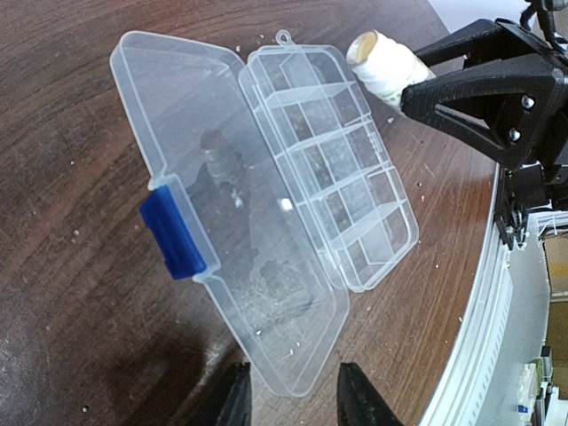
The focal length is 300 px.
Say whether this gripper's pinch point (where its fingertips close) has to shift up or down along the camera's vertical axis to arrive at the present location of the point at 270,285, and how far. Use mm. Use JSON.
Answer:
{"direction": "up", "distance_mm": 26}

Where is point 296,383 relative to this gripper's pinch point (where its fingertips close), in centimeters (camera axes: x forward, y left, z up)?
(3.4, -0.1, -2.3)

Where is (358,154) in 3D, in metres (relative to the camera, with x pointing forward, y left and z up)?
(0.161, -0.037, 0.037)

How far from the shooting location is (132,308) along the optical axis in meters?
0.09

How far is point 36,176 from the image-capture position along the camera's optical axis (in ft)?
0.26

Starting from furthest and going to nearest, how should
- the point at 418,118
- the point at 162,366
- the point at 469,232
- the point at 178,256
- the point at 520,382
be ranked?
1. the point at 520,382
2. the point at 469,232
3. the point at 418,118
4. the point at 162,366
5. the point at 178,256

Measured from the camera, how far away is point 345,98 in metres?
0.16

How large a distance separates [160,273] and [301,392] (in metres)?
0.09

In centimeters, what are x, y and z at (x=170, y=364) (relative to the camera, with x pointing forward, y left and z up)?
(9.8, 4.6, -5.3)

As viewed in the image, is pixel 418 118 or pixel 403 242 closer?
pixel 418 118

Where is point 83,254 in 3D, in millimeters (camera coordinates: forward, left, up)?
(87, 73, -11)

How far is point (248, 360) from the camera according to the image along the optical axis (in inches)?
4.57

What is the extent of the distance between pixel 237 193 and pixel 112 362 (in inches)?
3.31

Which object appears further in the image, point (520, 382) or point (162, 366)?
point (520, 382)

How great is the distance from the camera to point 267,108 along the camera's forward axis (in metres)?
0.13

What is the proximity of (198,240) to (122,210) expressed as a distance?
0.147 ft

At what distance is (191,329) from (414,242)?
6.07 inches

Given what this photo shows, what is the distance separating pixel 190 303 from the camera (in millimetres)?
107

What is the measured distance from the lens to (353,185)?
6.15 inches

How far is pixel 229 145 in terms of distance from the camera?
12.4cm

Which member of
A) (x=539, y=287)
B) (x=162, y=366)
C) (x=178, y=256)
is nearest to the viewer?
(x=178, y=256)

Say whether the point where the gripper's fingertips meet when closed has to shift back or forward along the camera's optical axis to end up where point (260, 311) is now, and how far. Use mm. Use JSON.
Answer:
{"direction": "forward", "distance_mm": 29}

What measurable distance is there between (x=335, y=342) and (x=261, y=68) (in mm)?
139

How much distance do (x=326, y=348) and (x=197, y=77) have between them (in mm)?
143

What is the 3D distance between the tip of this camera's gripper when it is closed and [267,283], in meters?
0.04

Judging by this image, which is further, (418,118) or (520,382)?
(520,382)

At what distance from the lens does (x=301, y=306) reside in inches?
5.30
